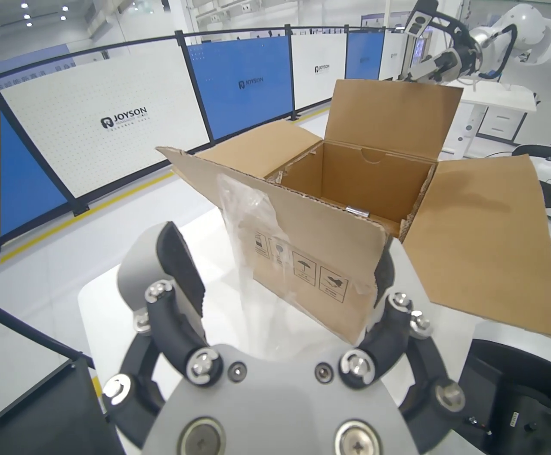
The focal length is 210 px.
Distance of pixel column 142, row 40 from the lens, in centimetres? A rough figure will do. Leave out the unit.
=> 164
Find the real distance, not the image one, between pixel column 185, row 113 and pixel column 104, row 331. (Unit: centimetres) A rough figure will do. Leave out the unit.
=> 239
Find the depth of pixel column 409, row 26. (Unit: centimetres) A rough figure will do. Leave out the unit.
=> 34
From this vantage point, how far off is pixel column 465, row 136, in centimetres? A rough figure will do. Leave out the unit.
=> 126
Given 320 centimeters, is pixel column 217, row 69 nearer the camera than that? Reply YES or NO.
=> YES
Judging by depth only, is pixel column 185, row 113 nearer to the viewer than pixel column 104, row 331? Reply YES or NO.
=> NO
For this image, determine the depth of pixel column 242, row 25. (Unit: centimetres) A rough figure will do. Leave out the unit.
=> 526
